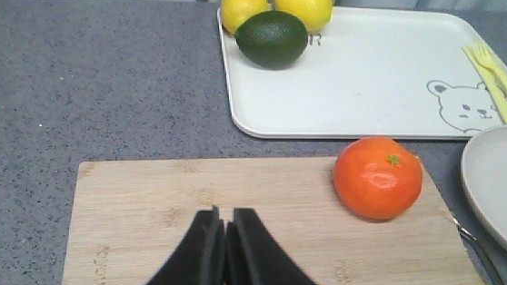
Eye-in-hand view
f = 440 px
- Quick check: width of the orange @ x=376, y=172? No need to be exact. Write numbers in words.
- seven centimetres
